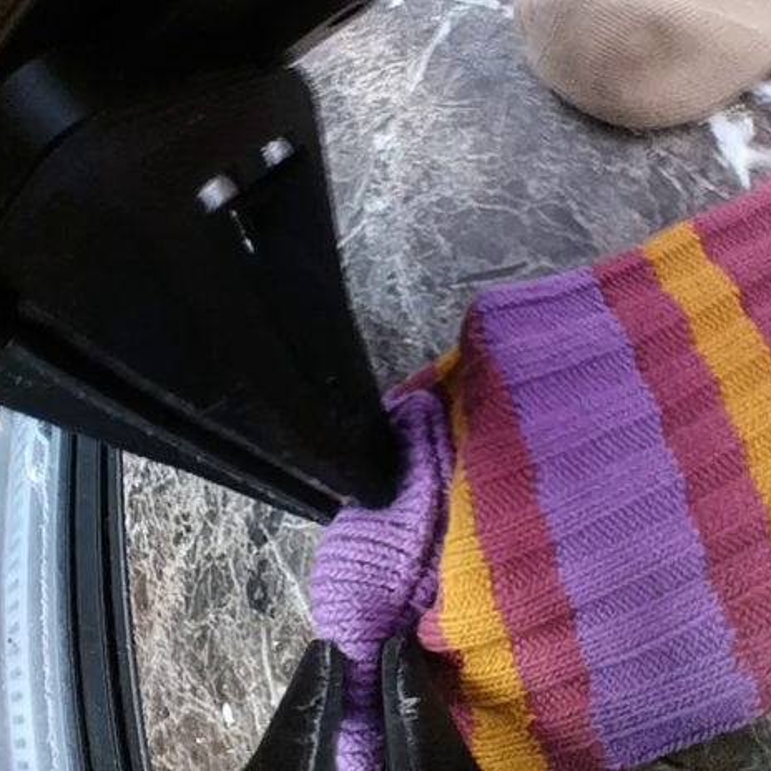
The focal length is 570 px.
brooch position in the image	Not found.
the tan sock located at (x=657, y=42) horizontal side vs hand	Right.
